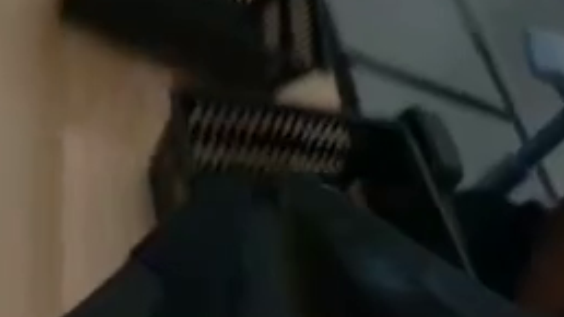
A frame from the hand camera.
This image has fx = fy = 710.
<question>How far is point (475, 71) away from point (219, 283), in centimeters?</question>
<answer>About 255.8 centimeters.</answer>
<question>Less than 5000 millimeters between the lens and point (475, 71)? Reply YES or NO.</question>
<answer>YES.</answer>
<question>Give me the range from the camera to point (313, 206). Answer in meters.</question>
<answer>About 0.092 meters.</answer>
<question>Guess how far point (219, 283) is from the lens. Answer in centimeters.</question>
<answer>About 7.1 centimeters.</answer>
